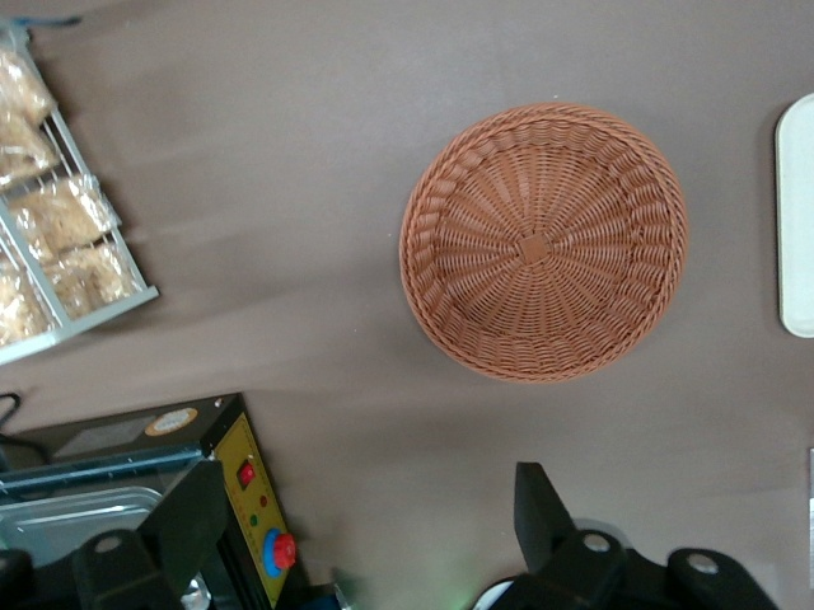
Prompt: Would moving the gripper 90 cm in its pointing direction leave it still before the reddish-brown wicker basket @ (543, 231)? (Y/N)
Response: N

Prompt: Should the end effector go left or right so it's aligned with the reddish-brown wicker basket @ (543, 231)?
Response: right

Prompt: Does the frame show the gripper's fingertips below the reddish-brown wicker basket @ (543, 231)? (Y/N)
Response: Y

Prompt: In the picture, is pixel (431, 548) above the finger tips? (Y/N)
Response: N

